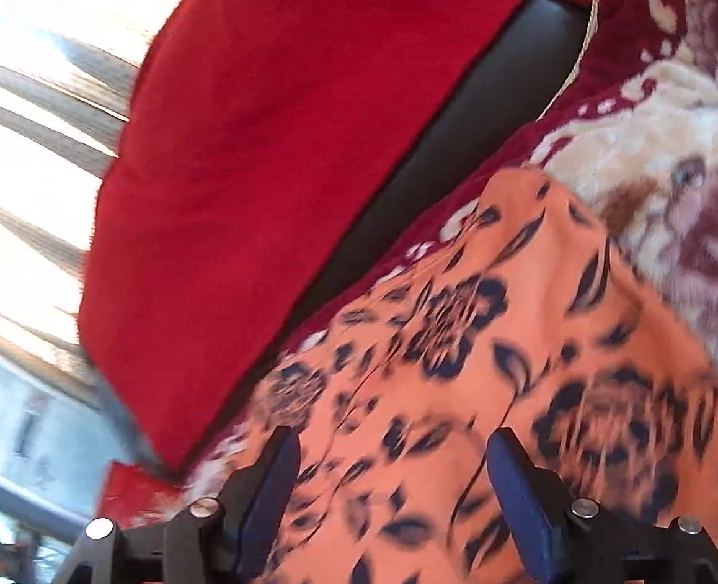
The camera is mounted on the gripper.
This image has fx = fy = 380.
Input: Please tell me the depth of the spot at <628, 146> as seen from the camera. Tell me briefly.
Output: The spot at <628, 146> sits 20.5cm from the camera.
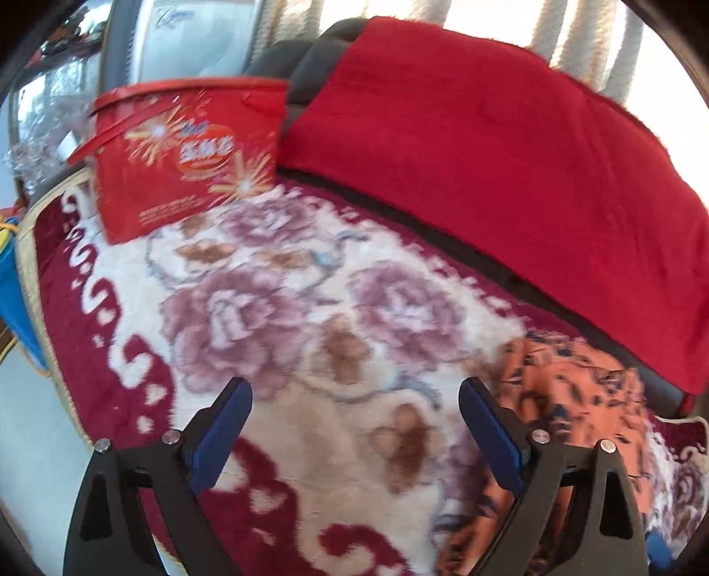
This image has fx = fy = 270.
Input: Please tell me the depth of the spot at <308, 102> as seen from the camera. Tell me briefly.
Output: The spot at <308, 102> sits 50.4cm from the camera.
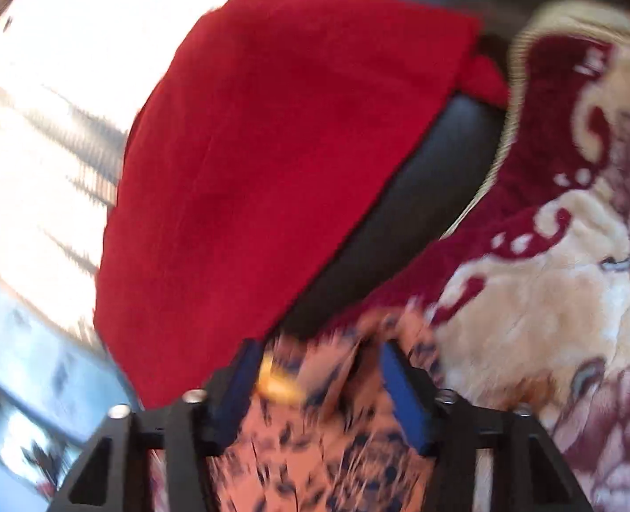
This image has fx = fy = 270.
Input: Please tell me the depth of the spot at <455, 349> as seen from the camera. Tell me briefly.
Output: The spot at <455, 349> sits 17.9cm from the camera.
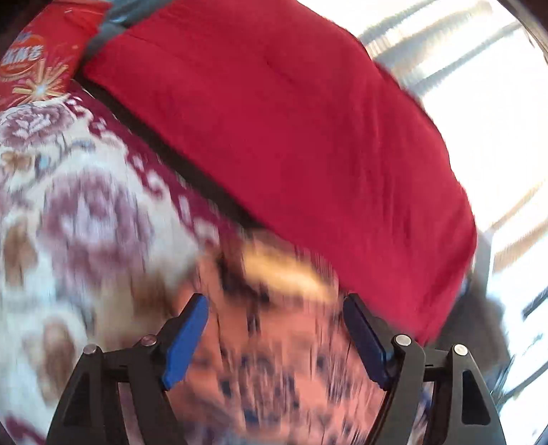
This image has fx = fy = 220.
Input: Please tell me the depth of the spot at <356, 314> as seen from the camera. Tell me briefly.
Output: The spot at <356, 314> sits 9.2cm from the camera.
